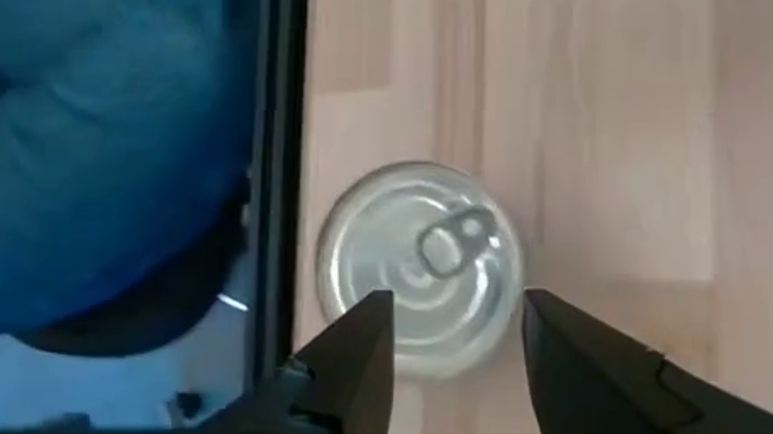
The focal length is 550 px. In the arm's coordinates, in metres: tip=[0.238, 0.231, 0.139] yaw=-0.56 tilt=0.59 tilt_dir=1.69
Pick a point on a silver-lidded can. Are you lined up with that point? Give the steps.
Silver-lidded can: pixel (421, 241)
Going straight down, the gripper lands at: (561, 295)
Gap right in the picture ~ -0.044 m
Gap up in the picture ~ 0.022 m
Picture right, in the arm's axes = (cos(yaw), sin(yaw)) = (cos(-0.56), sin(-0.56)) = (0.847, -0.531)
Picture up, in the arm's axes = (-sin(yaw), cos(yaw)) = (0.531, 0.847)
Move = gap right * picture right + gap up * picture up = -0.044 * (0.847, -0.531) + 0.022 * (0.531, 0.847) = (-0.026, 0.042) m
Target = tip + move = (0.238, 0.231) + (-0.026, 0.042) = (0.212, 0.273) m
Distance to move = sqrt((-0.026)**2 + 0.042**2) = 0.049 m
Lined up (within 0.02 m)? 0.049 >= 0.02, so no
